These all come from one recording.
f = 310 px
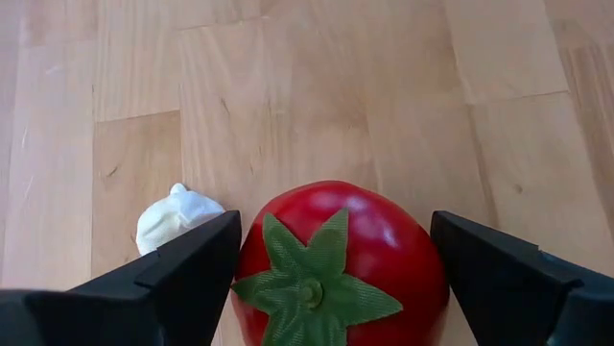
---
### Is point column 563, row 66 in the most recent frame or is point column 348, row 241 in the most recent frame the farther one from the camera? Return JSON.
{"result": "point column 563, row 66 in the most recent frame"}

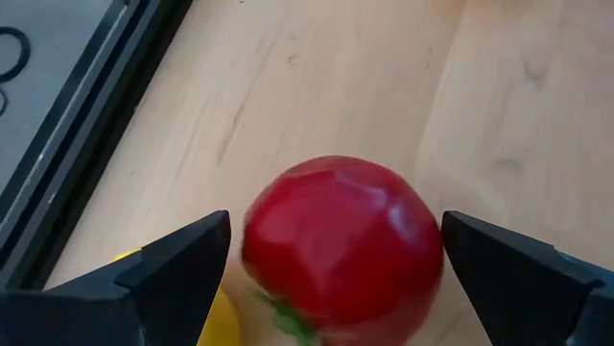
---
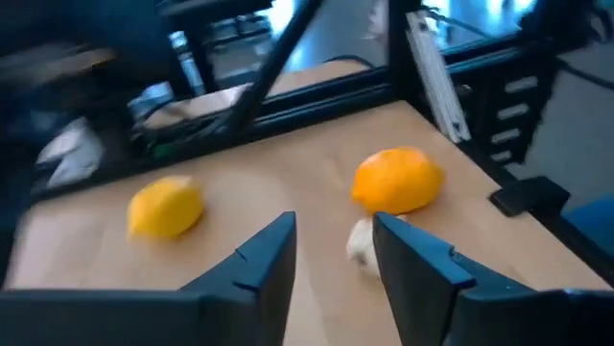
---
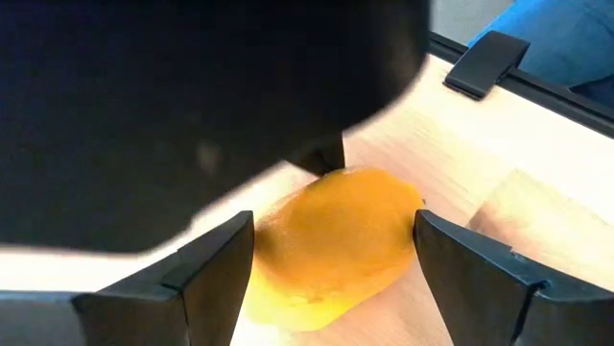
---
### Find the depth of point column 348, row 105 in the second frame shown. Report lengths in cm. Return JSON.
{"result_cm": 15.8}

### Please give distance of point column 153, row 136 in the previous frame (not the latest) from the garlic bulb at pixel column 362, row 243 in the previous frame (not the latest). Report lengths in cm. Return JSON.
{"result_cm": 31.6}

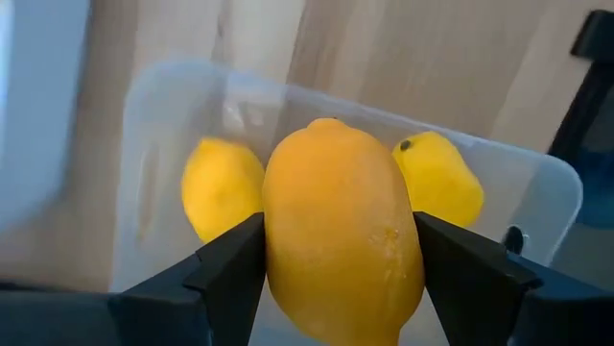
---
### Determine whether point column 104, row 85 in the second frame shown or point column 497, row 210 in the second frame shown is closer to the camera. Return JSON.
{"result": "point column 497, row 210 in the second frame shown"}

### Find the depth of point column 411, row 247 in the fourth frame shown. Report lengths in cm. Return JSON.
{"result_cm": 11.0}

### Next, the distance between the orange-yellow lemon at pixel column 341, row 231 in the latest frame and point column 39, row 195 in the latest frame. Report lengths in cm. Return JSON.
{"result_cm": 21.0}

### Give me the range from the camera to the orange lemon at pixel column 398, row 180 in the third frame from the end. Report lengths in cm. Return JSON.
{"result_cm": 24.5}

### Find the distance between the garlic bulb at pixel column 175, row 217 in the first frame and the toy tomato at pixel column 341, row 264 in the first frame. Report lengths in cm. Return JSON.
{"result_cm": 6.8}

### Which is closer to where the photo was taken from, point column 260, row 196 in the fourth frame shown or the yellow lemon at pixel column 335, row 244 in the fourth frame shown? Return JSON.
{"result": "yellow lemon at pixel column 335, row 244 in the fourth frame shown"}

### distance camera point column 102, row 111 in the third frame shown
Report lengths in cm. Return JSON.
{"result_cm": 34.3}

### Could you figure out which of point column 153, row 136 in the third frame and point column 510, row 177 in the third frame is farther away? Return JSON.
{"result": "point column 153, row 136 in the third frame"}

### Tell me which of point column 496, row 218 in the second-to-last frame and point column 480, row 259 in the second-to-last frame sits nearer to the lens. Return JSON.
{"result": "point column 480, row 259 in the second-to-last frame"}

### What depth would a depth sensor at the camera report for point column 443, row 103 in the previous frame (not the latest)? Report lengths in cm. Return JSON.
{"result_cm": 16.0}

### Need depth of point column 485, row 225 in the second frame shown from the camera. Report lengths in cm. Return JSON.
{"result_cm": 9.2}

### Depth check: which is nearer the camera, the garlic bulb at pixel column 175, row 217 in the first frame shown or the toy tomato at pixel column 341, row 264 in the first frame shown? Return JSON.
{"result": "toy tomato"}

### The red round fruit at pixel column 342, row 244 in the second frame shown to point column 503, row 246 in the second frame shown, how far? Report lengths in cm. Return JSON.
{"result_cm": 4.2}

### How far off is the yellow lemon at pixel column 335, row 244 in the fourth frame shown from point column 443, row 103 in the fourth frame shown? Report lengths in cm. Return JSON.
{"result_cm": 10.3}

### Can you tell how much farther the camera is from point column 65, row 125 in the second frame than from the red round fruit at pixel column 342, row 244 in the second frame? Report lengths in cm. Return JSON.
{"result_cm": 7.1}

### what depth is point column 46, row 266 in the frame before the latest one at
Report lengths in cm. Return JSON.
{"result_cm": 14.8}

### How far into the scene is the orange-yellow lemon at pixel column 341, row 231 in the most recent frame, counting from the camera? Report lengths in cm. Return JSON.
{"result_cm": 8.3}

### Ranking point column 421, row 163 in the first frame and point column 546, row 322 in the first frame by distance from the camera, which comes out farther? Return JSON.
{"result": "point column 421, row 163 in the first frame"}

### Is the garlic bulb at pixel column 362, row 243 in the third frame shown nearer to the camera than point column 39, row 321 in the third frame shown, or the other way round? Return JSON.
{"result": "point column 39, row 321 in the third frame shown"}

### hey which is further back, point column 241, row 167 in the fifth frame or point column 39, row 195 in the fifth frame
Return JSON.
{"result": "point column 39, row 195 in the fifth frame"}

